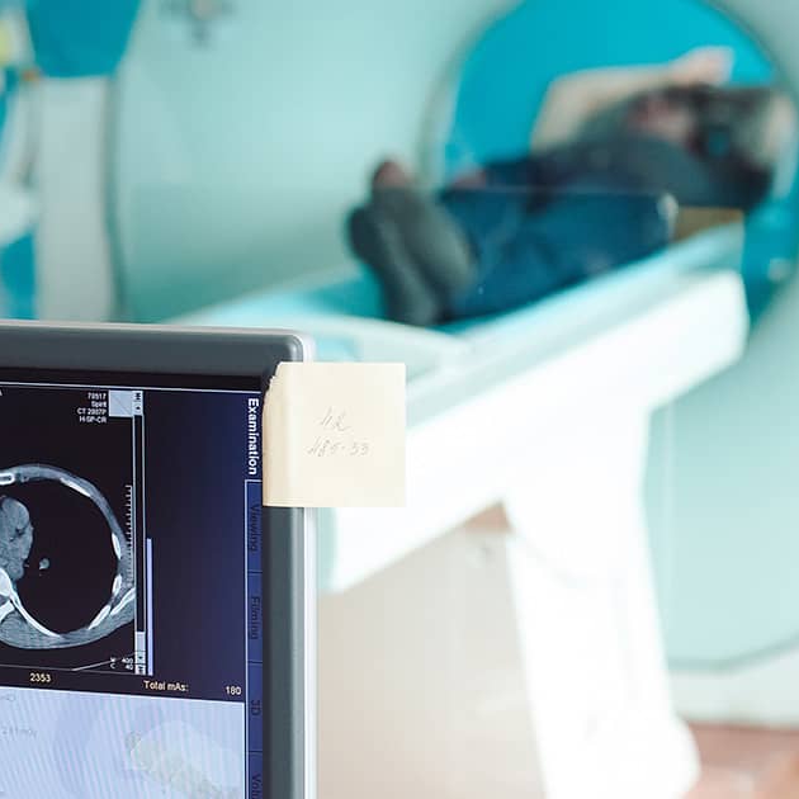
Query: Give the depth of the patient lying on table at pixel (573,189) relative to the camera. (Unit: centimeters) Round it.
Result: 429
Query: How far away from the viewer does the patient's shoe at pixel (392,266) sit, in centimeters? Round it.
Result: 435
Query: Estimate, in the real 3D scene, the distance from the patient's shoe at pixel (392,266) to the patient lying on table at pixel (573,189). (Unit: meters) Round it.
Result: 0.35
